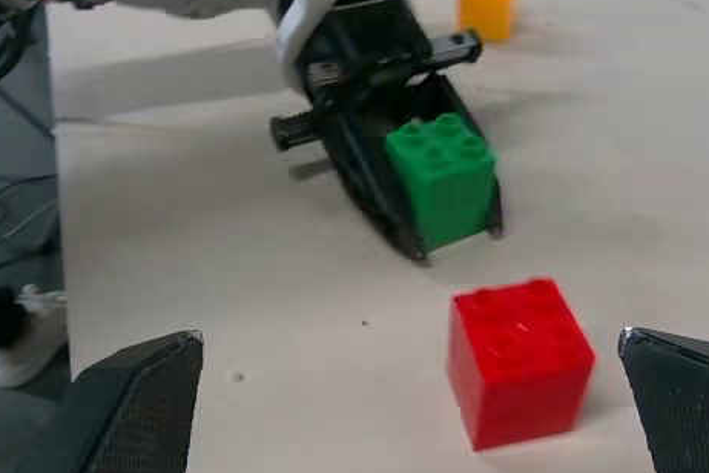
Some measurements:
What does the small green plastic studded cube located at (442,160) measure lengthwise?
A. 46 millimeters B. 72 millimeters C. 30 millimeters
A
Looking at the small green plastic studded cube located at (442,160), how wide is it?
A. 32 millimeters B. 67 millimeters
A
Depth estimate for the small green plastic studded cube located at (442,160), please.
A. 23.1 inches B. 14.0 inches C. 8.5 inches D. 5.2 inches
C
